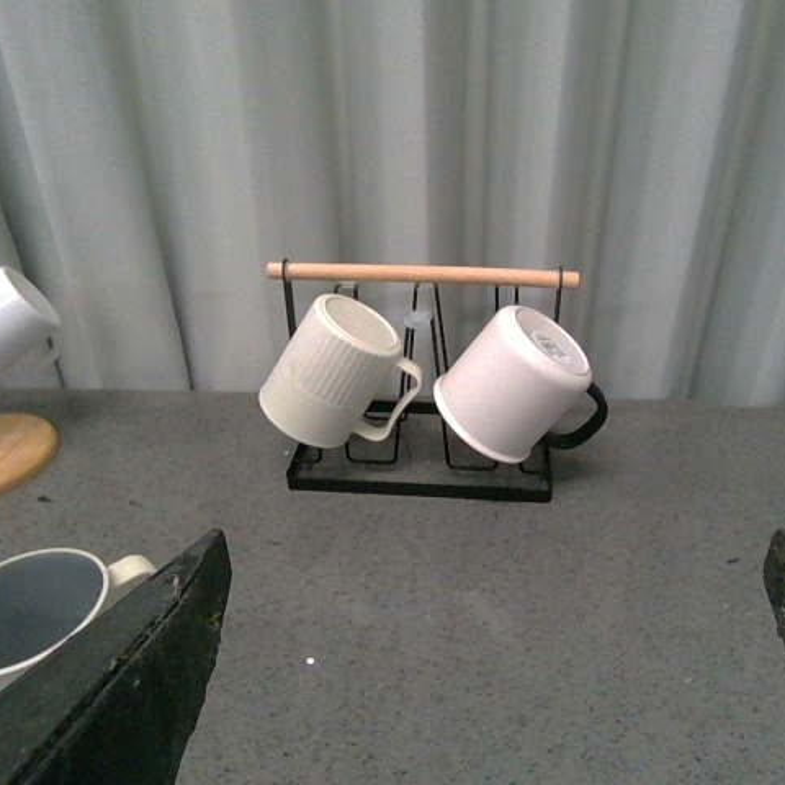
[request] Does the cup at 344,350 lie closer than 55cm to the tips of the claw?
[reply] yes
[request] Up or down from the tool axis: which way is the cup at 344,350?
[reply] down
